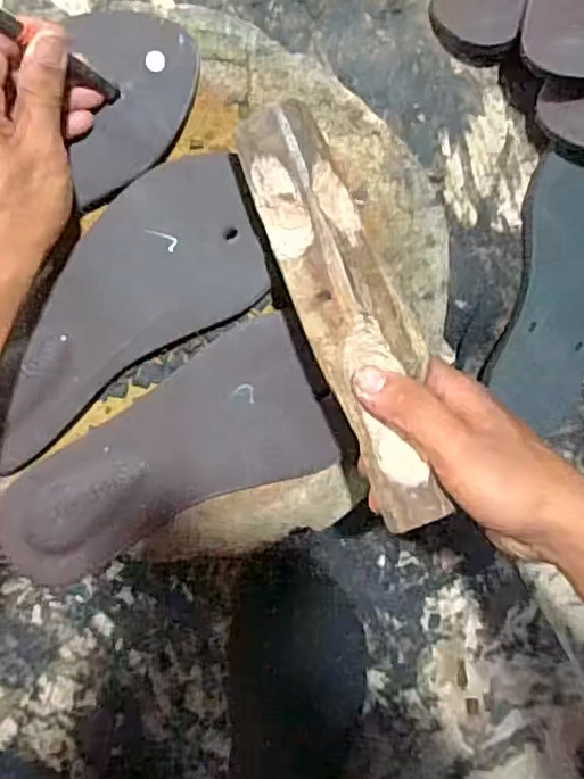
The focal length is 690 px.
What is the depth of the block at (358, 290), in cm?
38.2
